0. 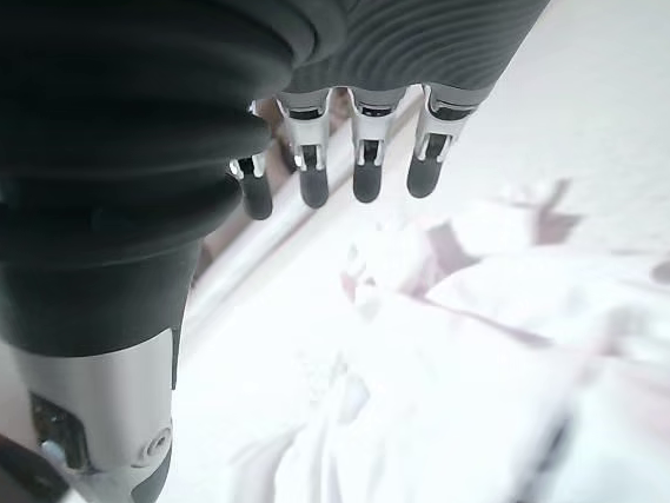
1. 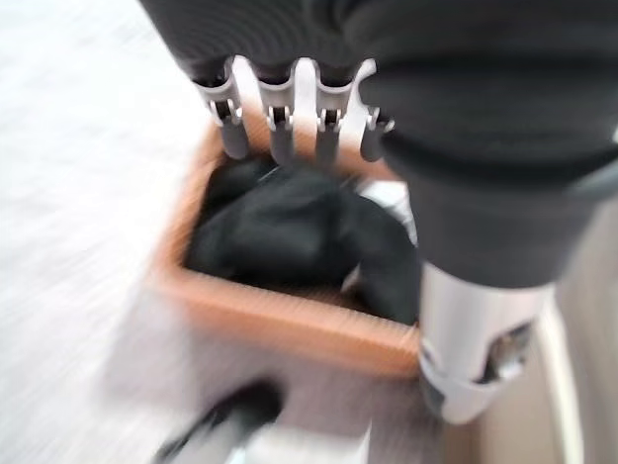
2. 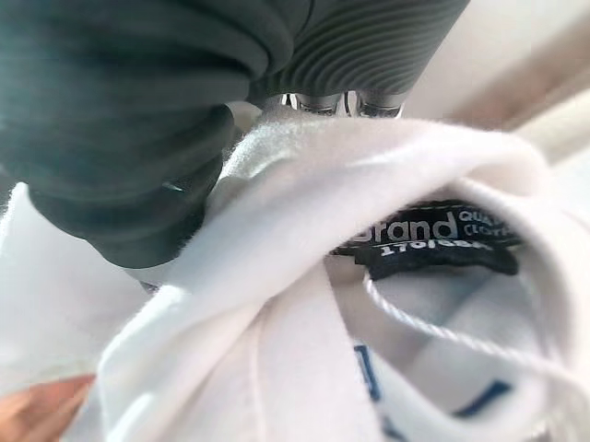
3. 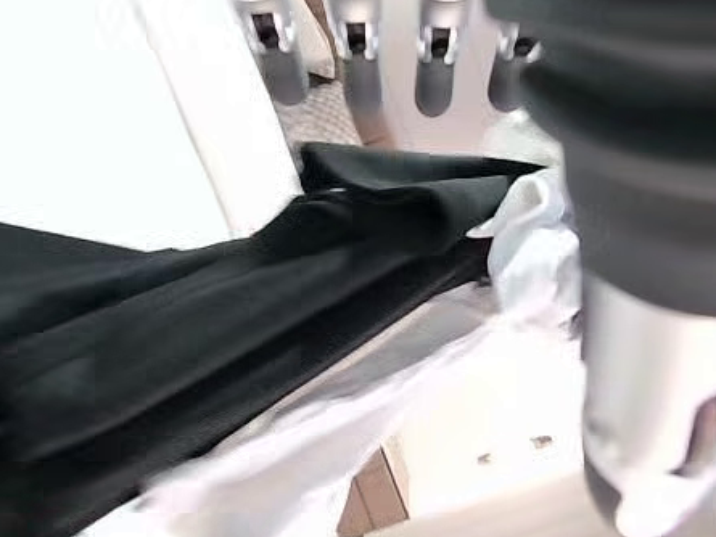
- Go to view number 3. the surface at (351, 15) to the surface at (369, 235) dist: 123 mm
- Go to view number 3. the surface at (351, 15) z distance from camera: 152 mm
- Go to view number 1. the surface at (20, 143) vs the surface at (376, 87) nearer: the surface at (376, 87)
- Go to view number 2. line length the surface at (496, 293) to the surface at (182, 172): 85 mm
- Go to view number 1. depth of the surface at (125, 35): 813 mm
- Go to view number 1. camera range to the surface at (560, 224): 61 mm
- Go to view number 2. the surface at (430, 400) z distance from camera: 69 mm
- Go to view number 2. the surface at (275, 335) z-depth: 64 mm
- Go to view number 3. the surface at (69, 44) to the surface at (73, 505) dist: 629 mm
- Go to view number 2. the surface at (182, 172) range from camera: 64 mm
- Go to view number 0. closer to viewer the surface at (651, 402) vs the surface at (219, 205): the surface at (219, 205)
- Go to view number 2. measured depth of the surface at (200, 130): 62 mm
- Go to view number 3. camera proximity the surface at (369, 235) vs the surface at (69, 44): the surface at (369, 235)
